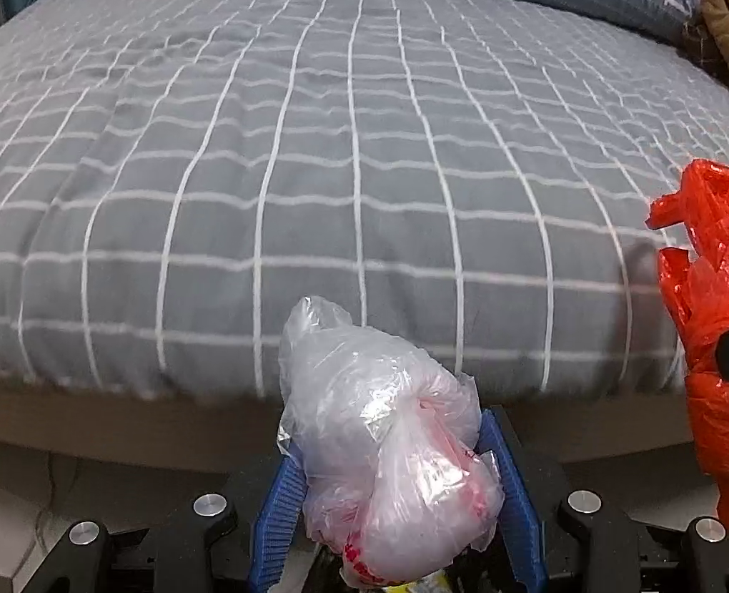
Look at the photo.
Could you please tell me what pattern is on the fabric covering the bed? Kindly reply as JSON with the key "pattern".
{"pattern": "checked grid of white lines"}

Camera-to-grey checked sheet at column 326, row 149 range, in inches?
9.9

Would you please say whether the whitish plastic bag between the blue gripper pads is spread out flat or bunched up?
Bunched up

Work out how far the spot at column 454, row 177 is from the camera's viewpoint. I need it in inches.
9.5

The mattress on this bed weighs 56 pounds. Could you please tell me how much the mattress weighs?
The mattress weighs 56 pounds.

How far away from the viewer does the spot at column 584, row 375 sit, in inches?
8.4

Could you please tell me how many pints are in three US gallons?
There are 24 US pints in three US gallons.

Check whether the distance from the camera to the spot at column 660, row 175 exceeds 20 in.
No.

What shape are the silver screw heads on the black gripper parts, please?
Round

